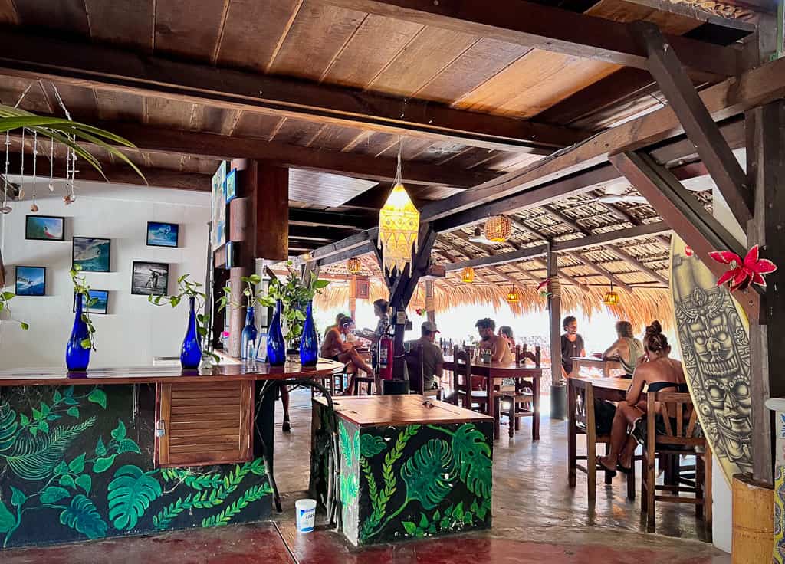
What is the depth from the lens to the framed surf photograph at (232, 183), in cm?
472.7
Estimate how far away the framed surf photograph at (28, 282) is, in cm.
554.7
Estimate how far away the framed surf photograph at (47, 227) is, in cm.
562.1
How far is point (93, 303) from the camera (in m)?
5.781
